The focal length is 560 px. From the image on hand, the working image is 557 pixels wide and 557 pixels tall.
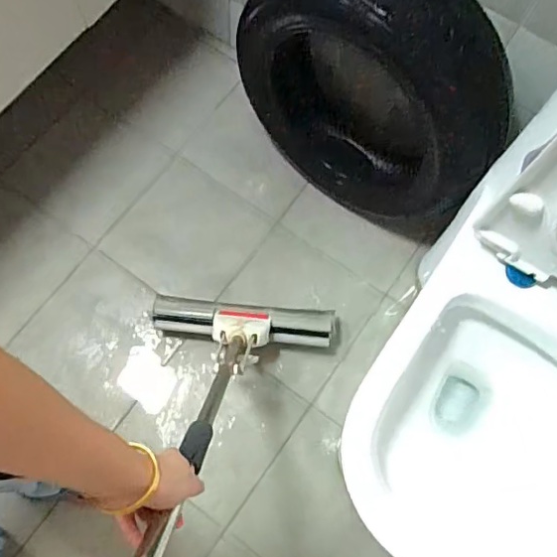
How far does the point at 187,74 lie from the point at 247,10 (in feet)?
1.700

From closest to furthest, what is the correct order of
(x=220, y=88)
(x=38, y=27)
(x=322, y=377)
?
(x=38, y=27), (x=322, y=377), (x=220, y=88)

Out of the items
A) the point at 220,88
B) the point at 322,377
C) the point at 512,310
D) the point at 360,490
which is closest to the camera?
the point at 360,490

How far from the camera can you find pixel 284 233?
4.538ft

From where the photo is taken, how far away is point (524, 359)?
0.972 meters

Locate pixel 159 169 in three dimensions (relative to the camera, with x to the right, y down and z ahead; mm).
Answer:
(-309, -282, 1435)

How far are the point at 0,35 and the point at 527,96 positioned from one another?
96.0 cm

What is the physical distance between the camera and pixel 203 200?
4.660ft

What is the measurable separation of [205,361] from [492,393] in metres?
0.603

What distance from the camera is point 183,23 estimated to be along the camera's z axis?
1557 mm

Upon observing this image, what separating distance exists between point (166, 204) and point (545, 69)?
2.867ft

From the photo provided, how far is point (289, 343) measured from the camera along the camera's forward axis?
121.0 cm

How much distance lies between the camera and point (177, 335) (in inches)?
49.71

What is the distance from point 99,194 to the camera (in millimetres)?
1462

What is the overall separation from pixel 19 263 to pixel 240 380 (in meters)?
0.684

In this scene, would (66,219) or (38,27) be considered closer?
(38,27)

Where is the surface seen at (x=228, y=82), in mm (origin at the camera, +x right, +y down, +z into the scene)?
(-137, -538, 1536)

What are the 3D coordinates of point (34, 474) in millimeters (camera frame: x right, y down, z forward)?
(-176, 141, 393)

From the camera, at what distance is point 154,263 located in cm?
135.5

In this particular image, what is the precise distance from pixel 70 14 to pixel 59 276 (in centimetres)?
62.4

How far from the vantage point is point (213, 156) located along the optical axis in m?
1.528

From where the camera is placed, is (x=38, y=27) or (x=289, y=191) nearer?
(x=38, y=27)
